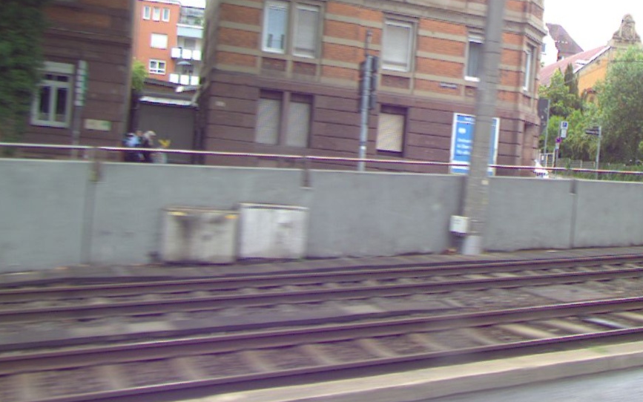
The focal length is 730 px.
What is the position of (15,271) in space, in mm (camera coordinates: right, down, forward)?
(-4234, 933, 10714)

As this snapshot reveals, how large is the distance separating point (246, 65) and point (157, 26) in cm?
5971

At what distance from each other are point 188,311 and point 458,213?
266 inches

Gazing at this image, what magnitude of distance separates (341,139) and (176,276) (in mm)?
15355

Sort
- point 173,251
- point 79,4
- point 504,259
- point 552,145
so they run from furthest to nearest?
1. point 552,145
2. point 79,4
3. point 504,259
4. point 173,251

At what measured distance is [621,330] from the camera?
25.2 ft

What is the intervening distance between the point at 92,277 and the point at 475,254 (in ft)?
21.4

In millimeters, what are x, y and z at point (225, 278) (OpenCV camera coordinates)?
(-1334, 1055, 10613)

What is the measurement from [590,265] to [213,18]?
58.5 ft

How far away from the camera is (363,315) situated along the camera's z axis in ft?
28.3

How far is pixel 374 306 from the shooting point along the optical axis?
8.82 metres

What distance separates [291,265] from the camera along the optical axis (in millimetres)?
11790

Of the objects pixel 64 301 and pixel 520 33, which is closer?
pixel 64 301

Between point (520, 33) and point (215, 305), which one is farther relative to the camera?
point (520, 33)

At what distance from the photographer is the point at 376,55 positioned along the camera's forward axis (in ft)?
85.0

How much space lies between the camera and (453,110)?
87.7 feet

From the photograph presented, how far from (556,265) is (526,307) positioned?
14.1 feet

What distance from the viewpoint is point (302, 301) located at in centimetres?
923

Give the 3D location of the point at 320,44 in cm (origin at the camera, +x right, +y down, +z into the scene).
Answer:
(2, -524, 2538)

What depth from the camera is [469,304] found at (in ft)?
30.2

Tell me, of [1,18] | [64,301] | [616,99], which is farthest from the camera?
[616,99]

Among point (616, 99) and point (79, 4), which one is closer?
point (79, 4)

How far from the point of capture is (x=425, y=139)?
26.4 meters
